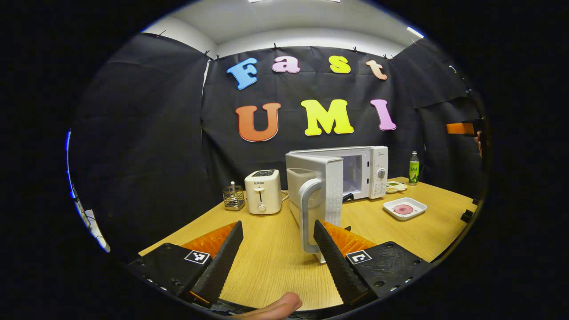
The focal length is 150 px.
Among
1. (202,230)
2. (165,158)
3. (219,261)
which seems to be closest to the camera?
(219,261)

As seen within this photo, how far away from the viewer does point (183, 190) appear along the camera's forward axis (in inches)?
27.23

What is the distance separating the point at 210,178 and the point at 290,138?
2.086 ft

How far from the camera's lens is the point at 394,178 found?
0.750m

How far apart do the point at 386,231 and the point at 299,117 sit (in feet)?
2.846

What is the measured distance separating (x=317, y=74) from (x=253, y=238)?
1.194m

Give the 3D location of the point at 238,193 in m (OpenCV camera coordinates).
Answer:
(-0.181, 0.146, 0.554)

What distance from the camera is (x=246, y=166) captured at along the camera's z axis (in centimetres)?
91.2

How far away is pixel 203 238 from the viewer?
0.090m

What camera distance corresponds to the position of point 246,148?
35.78 inches

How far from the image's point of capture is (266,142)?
0.913 meters

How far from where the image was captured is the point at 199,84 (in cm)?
78.1

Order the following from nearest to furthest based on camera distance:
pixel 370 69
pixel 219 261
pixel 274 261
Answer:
pixel 219 261, pixel 274 261, pixel 370 69

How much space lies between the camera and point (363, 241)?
84mm

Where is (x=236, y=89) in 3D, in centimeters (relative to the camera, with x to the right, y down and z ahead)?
(-34.7, -61.7, 89.1)

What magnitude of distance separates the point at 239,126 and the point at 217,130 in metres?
0.163

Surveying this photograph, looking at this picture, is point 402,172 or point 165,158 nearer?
point 165,158

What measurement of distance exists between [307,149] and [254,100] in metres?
0.537

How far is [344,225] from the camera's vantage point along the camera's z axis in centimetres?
37.6

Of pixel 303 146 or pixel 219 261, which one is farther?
pixel 303 146

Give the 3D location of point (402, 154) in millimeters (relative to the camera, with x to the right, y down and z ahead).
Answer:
(966, -74, 851)

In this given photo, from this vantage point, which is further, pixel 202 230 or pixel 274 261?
pixel 202 230

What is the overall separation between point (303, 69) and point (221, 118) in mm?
763
